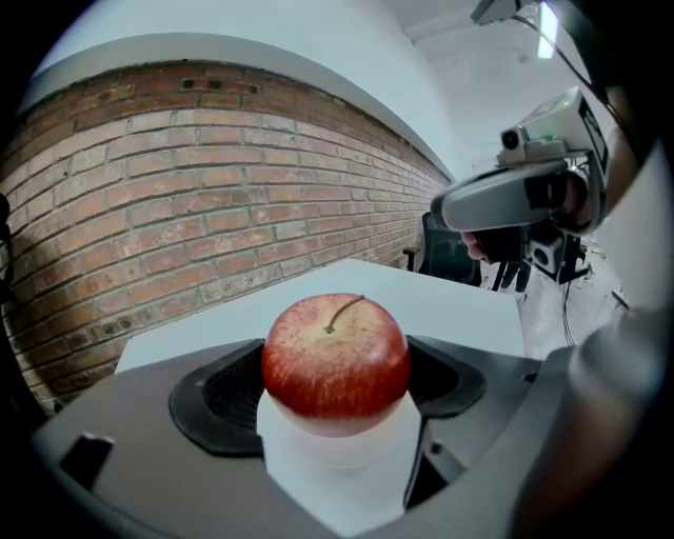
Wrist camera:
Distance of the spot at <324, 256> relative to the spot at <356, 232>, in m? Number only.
0.203

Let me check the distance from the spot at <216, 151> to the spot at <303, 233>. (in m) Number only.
0.345

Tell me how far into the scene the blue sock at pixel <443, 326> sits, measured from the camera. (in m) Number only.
not visible

